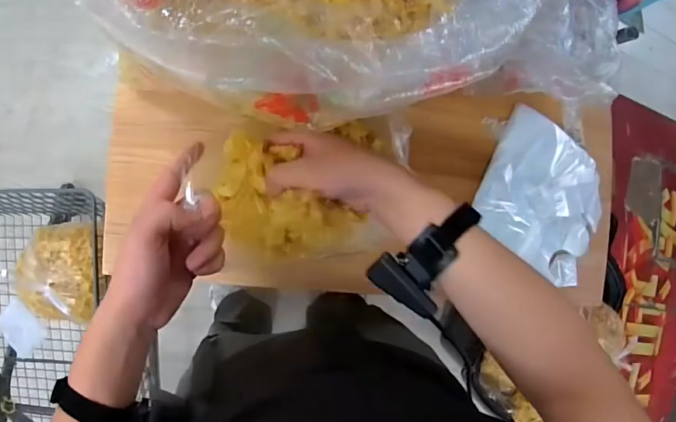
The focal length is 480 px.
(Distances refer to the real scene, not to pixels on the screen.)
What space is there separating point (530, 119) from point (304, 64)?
0.539 metres

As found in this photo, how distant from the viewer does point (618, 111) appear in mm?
1820

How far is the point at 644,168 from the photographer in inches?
71.07

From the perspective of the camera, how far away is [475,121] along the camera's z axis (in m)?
0.699

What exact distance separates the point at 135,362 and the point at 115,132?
0.386m

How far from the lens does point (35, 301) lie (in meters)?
0.735

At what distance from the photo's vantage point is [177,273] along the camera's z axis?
36.8 centimetres

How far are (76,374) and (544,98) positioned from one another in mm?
740

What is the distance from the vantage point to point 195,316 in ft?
4.466

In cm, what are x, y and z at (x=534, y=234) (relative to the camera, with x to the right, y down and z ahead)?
(30.5, 3.0, 69.5)

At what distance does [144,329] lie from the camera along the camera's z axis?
1.097 ft

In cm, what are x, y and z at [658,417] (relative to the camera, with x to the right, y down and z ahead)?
(164.4, 95.6, 182.5)

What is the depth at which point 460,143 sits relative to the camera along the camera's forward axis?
2.294 feet

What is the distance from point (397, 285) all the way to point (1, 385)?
98.9cm

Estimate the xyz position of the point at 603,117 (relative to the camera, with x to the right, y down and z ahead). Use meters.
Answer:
(0.483, -0.178, 0.759)

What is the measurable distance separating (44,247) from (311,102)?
684 mm

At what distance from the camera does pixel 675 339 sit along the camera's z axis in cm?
185.9
